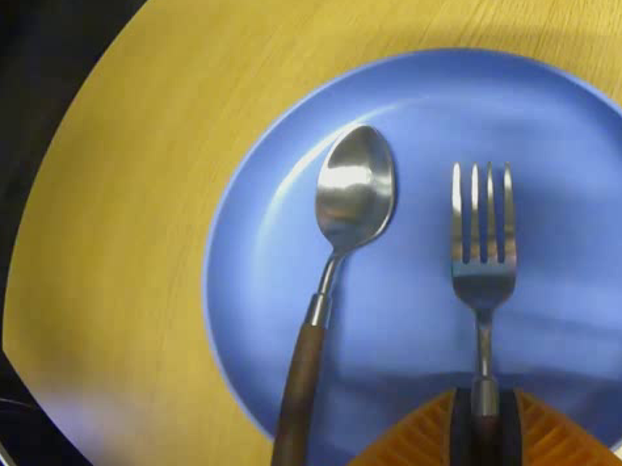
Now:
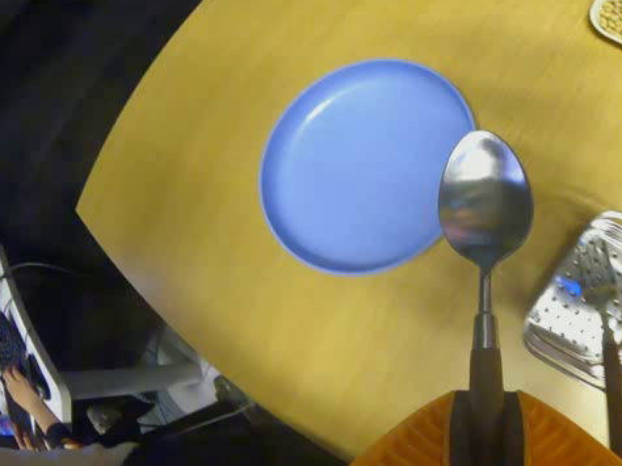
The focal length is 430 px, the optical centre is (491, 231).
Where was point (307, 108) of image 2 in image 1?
[279, 163]
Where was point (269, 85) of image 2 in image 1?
[205, 138]
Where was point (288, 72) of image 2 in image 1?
[233, 111]
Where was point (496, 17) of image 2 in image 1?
out of view
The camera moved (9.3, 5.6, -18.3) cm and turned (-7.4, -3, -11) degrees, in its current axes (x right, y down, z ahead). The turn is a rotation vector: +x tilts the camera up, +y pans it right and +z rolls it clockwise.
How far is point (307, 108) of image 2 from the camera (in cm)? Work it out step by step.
Same point in image 1: (279, 163)
Lens distortion: too large to triangulate
Depth by eye ~ 35.8 cm
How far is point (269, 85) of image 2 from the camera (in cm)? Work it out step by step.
Same point in image 1: (205, 138)
Lens distortion: too large to triangulate
Depth by eye ~ 39.5 cm
